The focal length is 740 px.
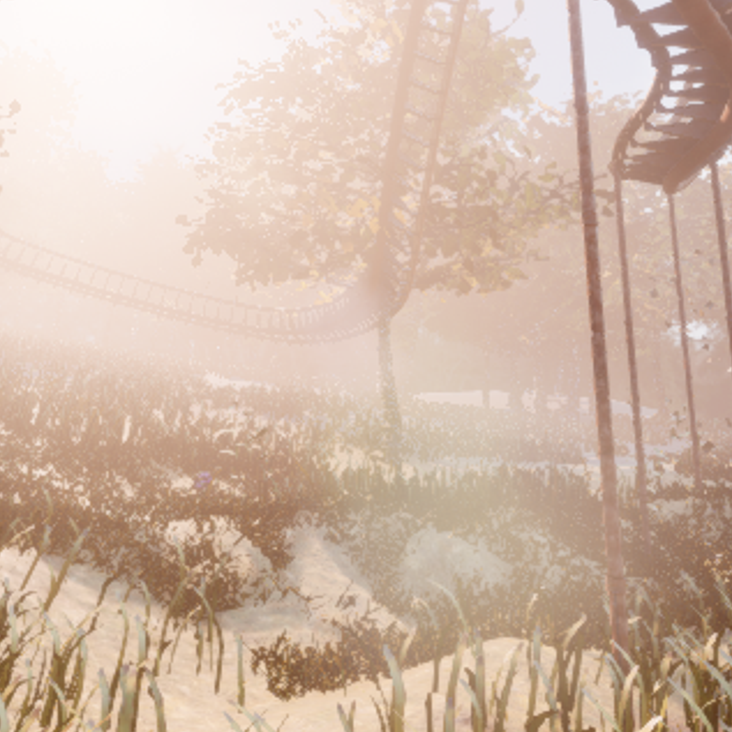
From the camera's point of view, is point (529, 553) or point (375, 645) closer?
point (375, 645)

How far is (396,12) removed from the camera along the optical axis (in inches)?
1047

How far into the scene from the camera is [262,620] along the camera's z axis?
12.5m

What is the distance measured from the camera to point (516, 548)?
16754mm

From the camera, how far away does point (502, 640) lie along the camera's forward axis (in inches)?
428

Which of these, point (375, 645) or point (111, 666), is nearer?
point (111, 666)

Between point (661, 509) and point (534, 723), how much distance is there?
19.5 meters

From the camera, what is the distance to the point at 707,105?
1391 centimetres

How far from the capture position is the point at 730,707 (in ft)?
27.0

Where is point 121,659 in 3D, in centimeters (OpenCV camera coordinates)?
(-299, 343, 934)

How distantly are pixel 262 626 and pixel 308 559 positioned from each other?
118 inches

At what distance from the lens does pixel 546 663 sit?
10.3m

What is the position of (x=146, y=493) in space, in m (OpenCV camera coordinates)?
(-5.23, 2.85, 17.67)

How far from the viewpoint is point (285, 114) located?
30.1 meters

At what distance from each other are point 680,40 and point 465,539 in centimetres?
1035

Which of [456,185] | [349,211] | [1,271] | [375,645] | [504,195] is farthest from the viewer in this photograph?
[1,271]

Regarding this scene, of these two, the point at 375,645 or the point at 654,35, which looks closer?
the point at 375,645

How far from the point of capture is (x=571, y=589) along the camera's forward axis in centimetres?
1576

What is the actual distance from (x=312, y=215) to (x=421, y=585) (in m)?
16.7

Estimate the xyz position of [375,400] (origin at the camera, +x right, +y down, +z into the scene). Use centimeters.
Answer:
(42, 208, 5549)

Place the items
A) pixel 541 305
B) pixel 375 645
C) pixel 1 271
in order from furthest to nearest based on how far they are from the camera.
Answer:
1. pixel 541 305
2. pixel 1 271
3. pixel 375 645

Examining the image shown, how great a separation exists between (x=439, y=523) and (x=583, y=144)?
9.88 metres

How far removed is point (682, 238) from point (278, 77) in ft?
203
